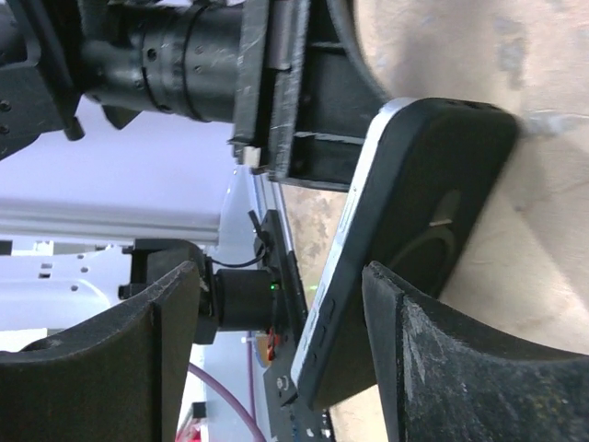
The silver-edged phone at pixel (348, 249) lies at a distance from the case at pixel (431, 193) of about 3.7 centimeters.
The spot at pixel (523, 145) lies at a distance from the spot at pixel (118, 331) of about 16.6 centimeters.
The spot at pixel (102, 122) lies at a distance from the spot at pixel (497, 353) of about 58.7 centimeters.
